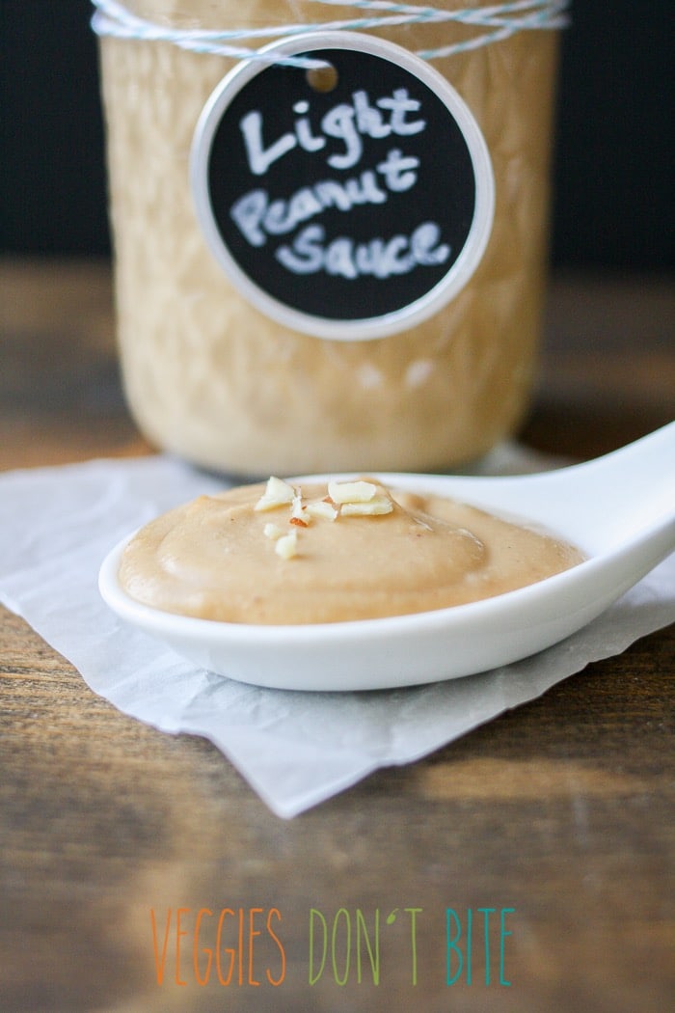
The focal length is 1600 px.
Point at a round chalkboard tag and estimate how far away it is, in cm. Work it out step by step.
Location: (342, 186)
Edge pixels: (245, 62), (439, 308)
Size in the image = √((439 - 245)² + (308 - 62)²) = 313 px
Physical size ≈ 4.5 cm
Depth = focal length × physical size / size in the image = 1600 × 4.5 / 313 = 23.0 cm
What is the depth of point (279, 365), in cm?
23.9
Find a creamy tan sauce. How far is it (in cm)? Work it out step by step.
Location: (330, 558)
Edge pixels: (123, 561), (577, 553)
Size in the image = √((577 - 123)² + (561 - 553)²) = 454 px
Physical size ≈ 5.3 cm
Depth = focal length × physical size / size in the image = 1600 × 5.3 / 454 = 18.7 cm
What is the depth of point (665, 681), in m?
0.193
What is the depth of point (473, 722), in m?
0.180
